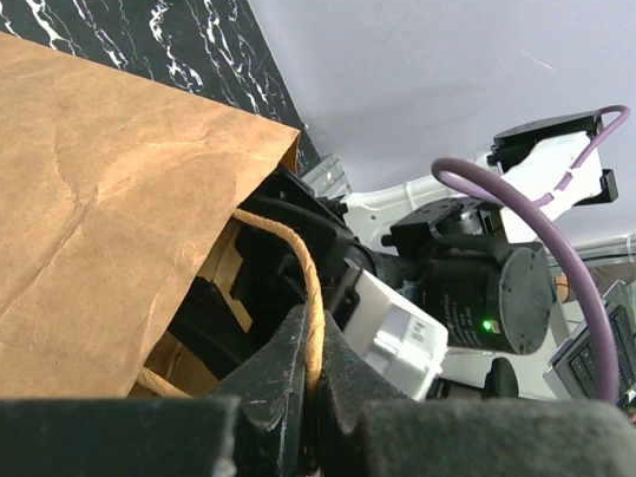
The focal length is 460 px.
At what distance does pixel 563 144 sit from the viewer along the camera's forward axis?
17.75 inches

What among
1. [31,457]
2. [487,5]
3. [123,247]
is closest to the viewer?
[31,457]

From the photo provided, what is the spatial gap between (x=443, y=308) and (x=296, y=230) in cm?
9.6

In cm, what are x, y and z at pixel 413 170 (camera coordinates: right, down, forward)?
(17.8, -12.6, 86.3)

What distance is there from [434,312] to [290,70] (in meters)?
0.690

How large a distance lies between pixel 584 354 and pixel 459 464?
0.823 m

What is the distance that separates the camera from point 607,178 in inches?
18.07

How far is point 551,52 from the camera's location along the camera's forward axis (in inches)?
26.69

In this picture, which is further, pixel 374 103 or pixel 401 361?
pixel 374 103

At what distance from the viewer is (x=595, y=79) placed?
2.202ft

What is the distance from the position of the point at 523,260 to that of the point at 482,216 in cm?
10.0

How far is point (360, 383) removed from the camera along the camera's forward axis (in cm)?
8.2

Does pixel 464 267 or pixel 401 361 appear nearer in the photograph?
pixel 401 361

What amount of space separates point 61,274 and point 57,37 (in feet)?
1.462

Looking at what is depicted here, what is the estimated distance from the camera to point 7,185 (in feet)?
0.544

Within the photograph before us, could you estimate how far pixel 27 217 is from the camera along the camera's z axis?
0.156m

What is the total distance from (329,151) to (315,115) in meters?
0.077

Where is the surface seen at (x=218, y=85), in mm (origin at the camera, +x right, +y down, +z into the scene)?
(-144, -222, 678)

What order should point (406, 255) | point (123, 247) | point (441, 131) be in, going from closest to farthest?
1. point (123, 247)
2. point (406, 255)
3. point (441, 131)

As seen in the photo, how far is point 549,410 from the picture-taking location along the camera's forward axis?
0.107ft

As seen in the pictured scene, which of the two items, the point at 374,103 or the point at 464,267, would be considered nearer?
the point at 464,267

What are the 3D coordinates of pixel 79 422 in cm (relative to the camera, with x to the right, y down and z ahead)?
(-1.7, 1.3, 3.2)

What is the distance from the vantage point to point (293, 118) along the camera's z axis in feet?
2.712
